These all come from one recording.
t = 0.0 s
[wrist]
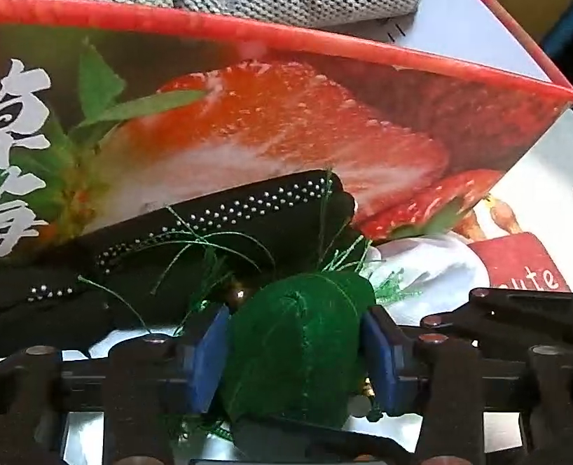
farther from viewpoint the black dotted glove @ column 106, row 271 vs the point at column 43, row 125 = the black dotted glove @ column 106, row 271
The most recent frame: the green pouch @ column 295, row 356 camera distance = 14.4cm
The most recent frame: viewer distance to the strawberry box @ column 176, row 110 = 14.6cm
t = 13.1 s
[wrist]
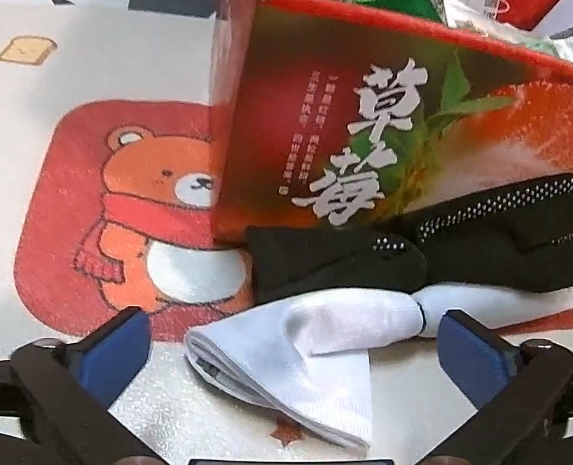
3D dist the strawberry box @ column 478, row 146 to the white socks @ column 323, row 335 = 11.0cm
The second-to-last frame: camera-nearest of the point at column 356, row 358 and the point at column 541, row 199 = the point at column 356, row 358
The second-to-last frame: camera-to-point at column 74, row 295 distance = 17.0cm
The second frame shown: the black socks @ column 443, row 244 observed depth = 24.0cm
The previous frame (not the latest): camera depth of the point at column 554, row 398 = 7.7cm
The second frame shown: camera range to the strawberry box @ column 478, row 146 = 22.7cm
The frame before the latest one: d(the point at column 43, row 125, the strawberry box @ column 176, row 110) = 3.9cm
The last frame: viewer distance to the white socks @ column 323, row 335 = 20.4cm
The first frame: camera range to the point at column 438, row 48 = 27.8cm
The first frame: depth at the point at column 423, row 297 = 25.6cm
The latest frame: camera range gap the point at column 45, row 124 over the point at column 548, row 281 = 4.8cm
